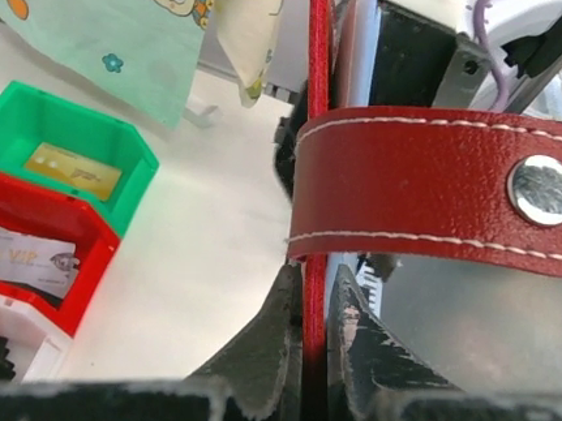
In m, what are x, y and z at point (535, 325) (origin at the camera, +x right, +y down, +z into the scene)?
(0.365, 0.165, 0.784)

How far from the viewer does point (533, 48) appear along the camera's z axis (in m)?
0.56

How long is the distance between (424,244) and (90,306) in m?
0.59

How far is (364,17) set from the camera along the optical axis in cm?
11.0

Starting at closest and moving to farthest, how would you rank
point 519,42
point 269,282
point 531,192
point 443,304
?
point 531,192 < point 519,42 < point 269,282 < point 443,304

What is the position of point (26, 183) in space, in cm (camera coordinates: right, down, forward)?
(-25.3, -2.8, 58.4)

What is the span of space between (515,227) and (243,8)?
544 mm

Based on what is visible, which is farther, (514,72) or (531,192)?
(514,72)

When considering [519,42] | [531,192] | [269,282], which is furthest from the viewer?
[269,282]

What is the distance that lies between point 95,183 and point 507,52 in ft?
1.62

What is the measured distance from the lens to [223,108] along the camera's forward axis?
0.84 meters

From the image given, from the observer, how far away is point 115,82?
0.71m

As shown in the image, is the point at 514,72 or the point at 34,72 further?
the point at 34,72

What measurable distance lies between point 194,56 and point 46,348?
332mm

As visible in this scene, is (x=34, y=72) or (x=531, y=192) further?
(x=34, y=72)

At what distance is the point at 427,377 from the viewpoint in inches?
3.06

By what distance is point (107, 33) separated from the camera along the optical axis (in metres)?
0.66

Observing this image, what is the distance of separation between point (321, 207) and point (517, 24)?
19.04 inches

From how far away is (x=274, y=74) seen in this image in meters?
0.96

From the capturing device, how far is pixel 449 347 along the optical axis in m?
0.72

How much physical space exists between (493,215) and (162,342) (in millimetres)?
580

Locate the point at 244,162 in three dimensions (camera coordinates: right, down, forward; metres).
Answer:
(-0.049, -0.067, 0.793)

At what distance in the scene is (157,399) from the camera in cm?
3.6
